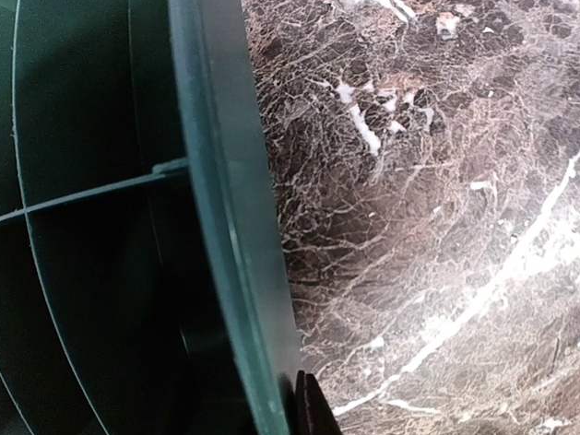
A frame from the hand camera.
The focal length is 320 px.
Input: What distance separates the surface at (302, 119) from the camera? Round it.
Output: 6 in
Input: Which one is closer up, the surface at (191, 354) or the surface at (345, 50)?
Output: the surface at (345, 50)
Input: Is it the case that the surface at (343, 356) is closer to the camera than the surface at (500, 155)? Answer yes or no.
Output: no
